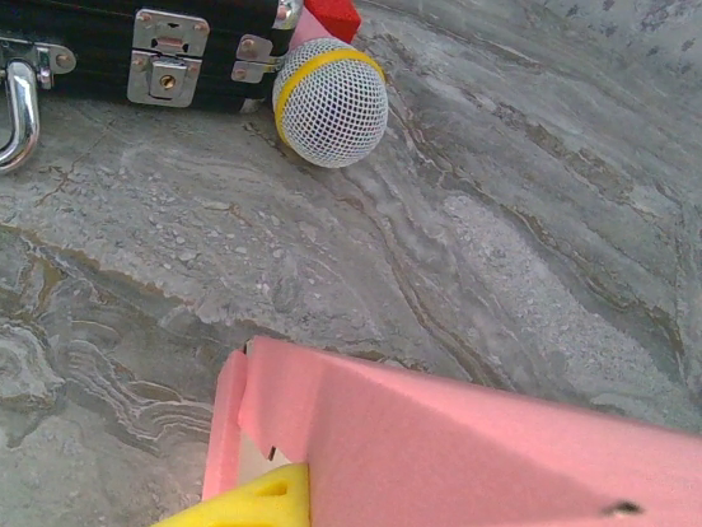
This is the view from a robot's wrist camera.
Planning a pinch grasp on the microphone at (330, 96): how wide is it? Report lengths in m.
Roughly 0.052 metres
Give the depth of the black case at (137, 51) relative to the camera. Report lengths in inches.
Roughly 7.2 inches
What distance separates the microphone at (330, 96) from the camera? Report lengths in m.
Roughly 0.203 metres
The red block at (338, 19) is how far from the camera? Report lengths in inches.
Roughly 10.3 inches
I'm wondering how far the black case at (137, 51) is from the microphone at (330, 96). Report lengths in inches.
Roughly 3.0 inches
